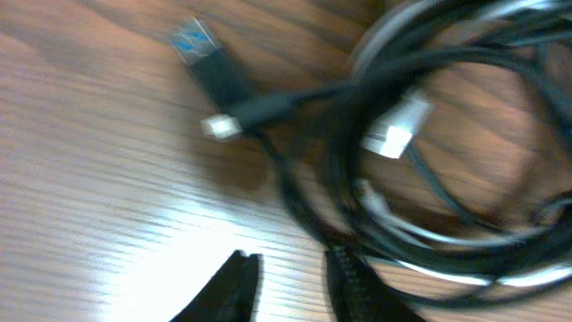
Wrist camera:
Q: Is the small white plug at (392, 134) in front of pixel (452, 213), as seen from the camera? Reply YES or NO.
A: YES.
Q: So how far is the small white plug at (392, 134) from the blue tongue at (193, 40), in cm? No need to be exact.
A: 8 cm.
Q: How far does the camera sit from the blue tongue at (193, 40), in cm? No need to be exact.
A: 10 cm.
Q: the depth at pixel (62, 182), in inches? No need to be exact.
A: 4 in.
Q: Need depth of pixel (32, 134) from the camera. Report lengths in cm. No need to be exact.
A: 10 cm.
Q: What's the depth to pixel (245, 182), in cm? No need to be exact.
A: 12 cm.
